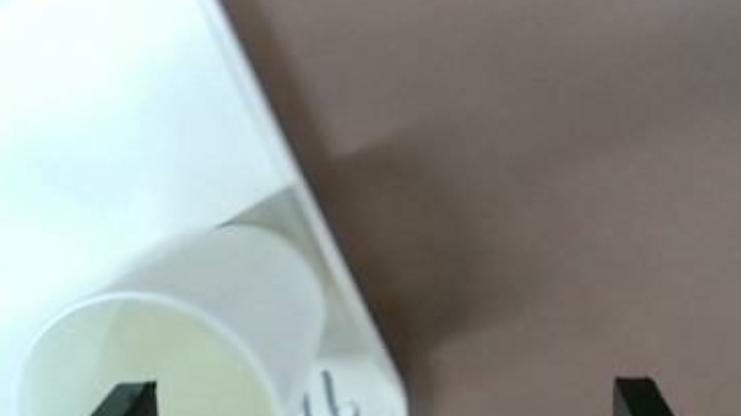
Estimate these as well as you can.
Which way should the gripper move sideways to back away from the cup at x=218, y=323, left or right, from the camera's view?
right
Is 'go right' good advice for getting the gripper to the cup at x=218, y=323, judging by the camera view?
no
